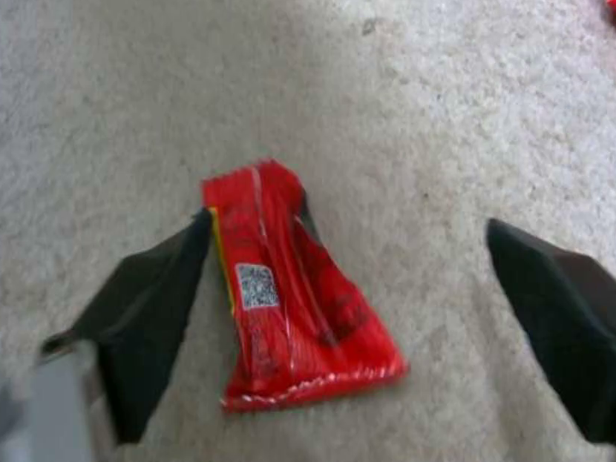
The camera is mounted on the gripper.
### At what distance from the camera does the spot at pixel (x=307, y=415) appear? In mm, please.
115

### Length of the straight line joining the spot at pixel (x=302, y=284) and the spot at pixel (x=194, y=60)? In mm, please.
110

### Tell me how far into the scene the small red wrapper located at (x=293, y=300) sits, measured from the camera. In mm, please.
124

### What distance separates the spot at pixel (x=323, y=252) from the camera? In mm, please.
134

### Straight-line distance, the small red wrapper located at (x=293, y=300) to the spot at pixel (x=467, y=261)? In mm, please.
75

### Is it the spot at pixel (x=194, y=60) or the spot at pixel (x=367, y=187) that's farther from the camera?
spot at pixel (x=194, y=60)

### Between the spot at pixel (x=286, y=292) and the spot at pixel (x=467, y=261), which is further from where the shot was taken?
spot at pixel (x=467, y=261)

### Report the depth value at the spot at pixel (x=302, y=284). In mm, please.
127

